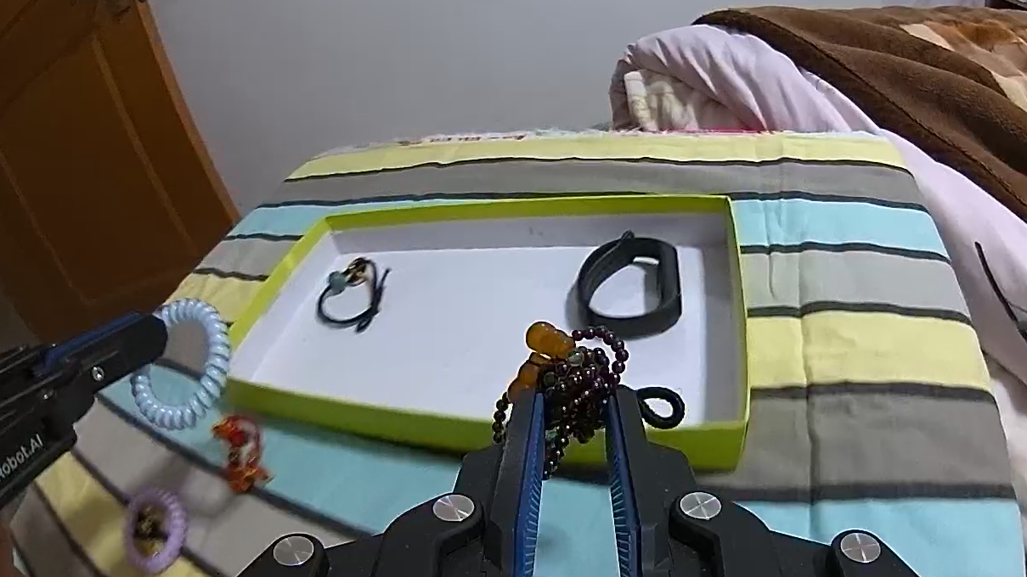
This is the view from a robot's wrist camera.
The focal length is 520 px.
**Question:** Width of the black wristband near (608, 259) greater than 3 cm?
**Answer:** yes

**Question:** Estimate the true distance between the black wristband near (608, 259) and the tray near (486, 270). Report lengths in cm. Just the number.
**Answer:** 7.9

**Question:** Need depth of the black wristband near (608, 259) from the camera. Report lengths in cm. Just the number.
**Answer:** 28.4

